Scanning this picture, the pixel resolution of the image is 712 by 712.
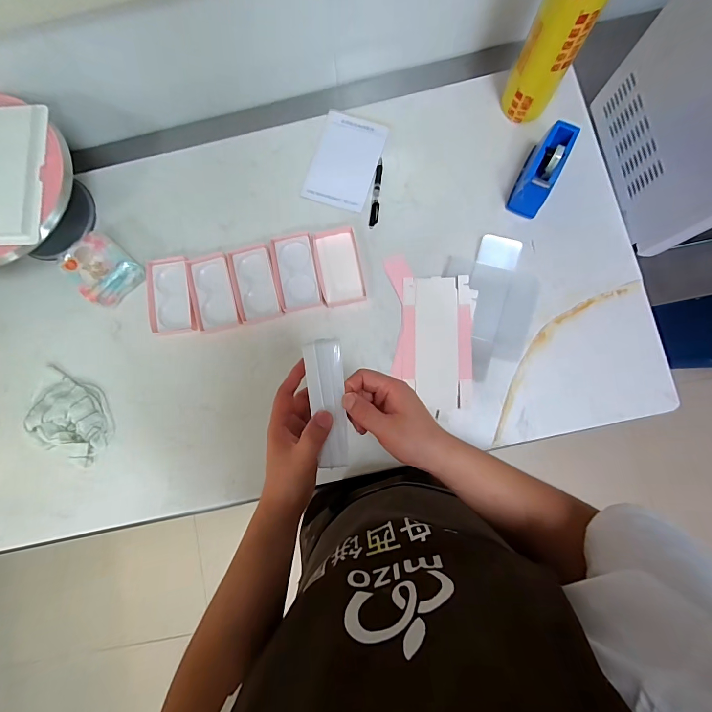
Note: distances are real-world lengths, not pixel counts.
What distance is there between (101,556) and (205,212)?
172.6 centimetres

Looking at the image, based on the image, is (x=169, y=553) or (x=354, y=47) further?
(x=169, y=553)

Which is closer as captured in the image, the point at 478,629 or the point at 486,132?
the point at 478,629

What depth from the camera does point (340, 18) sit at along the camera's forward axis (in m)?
0.680

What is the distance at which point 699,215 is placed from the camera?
544 millimetres

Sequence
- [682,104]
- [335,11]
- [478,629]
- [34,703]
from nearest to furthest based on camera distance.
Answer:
[478,629] → [682,104] → [335,11] → [34,703]

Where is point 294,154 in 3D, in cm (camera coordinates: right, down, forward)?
(-12.2, -40.0, 70.4)

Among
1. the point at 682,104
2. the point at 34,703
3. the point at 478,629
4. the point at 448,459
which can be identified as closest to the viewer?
the point at 478,629

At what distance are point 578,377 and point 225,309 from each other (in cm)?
66.4

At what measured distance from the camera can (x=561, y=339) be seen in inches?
25.70

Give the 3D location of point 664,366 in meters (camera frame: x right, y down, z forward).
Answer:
(0.552, 0.018, 0.633)

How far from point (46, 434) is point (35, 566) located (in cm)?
145.5

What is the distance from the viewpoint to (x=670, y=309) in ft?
4.121

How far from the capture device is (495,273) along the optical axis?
66.1cm

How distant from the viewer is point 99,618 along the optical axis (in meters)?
1.587

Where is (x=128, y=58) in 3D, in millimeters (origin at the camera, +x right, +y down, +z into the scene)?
(-416, -543, 648)

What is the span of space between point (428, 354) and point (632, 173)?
0.488 metres

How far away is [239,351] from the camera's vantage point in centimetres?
67.7

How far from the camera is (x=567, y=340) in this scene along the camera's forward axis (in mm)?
651

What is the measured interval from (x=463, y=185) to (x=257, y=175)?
40.9 cm

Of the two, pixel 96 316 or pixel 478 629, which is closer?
pixel 478 629

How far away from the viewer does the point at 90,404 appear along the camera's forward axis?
0.671 m

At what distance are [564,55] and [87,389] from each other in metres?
1.016
